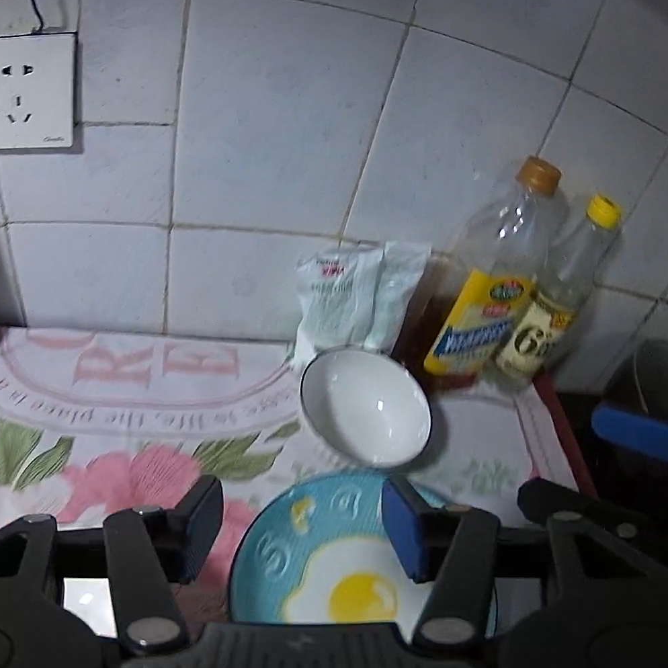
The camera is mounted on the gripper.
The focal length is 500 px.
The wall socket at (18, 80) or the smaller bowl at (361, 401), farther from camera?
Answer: smaller bowl
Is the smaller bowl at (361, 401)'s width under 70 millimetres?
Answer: nope
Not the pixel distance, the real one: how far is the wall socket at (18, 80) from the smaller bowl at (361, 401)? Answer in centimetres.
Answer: 39.2
